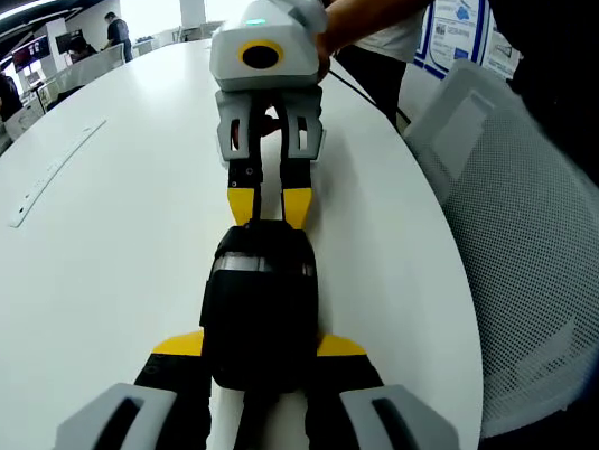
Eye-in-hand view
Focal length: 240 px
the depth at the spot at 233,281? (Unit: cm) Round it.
approximately 8 cm
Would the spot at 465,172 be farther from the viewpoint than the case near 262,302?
yes
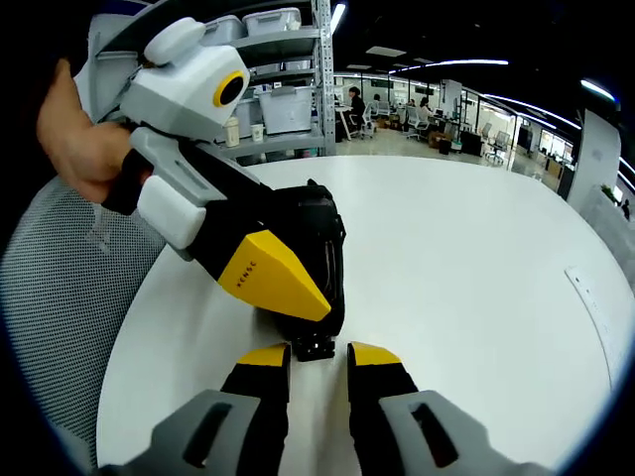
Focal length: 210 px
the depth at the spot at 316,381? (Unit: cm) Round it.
approximately 11 cm
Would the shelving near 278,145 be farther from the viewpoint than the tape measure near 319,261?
yes
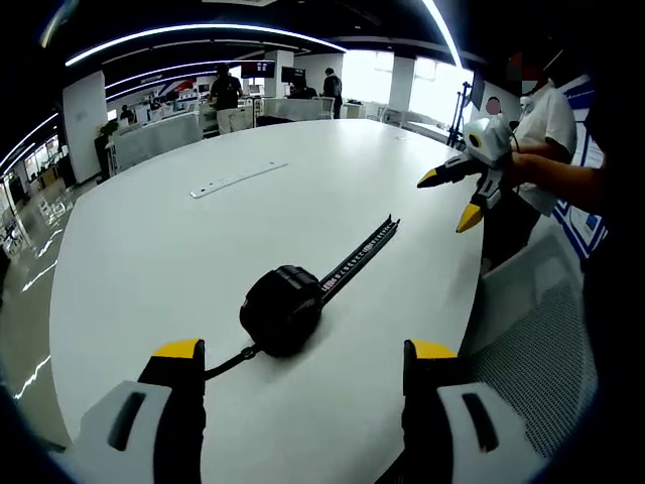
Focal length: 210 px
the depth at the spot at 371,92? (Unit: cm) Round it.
approximately 482 cm
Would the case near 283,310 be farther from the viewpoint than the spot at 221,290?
no
